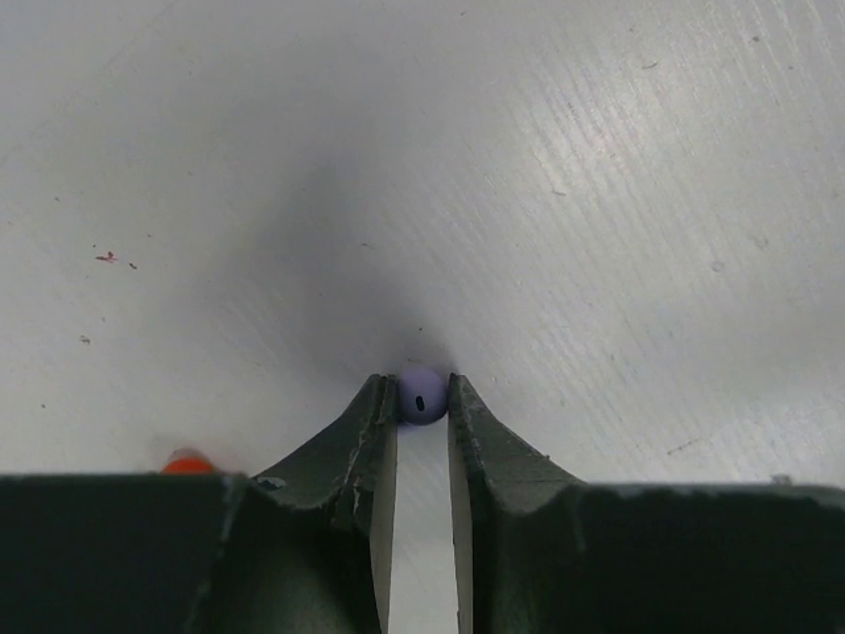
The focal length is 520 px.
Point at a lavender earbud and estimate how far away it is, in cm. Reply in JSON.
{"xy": [423, 392], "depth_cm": 14.8}
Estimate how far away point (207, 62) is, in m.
0.125
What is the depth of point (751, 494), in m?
0.033
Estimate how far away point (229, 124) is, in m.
0.130
